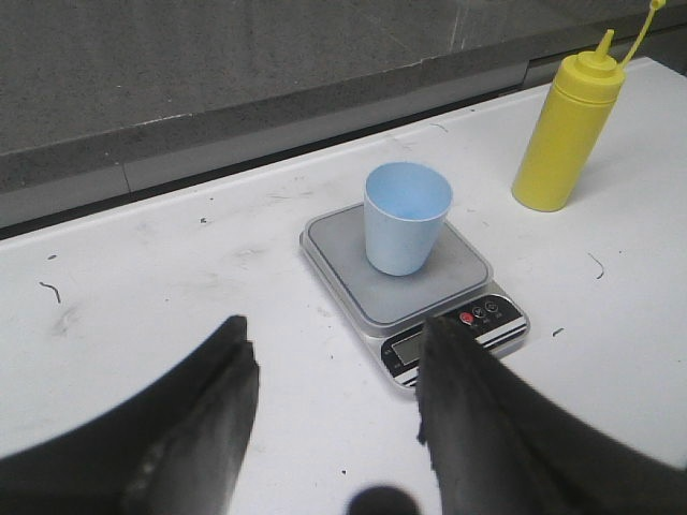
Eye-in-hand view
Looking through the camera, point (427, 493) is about 15.0 in away.
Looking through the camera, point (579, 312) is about 19.7 in away.
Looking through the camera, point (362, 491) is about 14.9 in away.
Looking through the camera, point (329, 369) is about 17.6 in away.
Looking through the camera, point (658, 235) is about 22.9 in away.
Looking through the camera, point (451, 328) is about 4.3 in away.
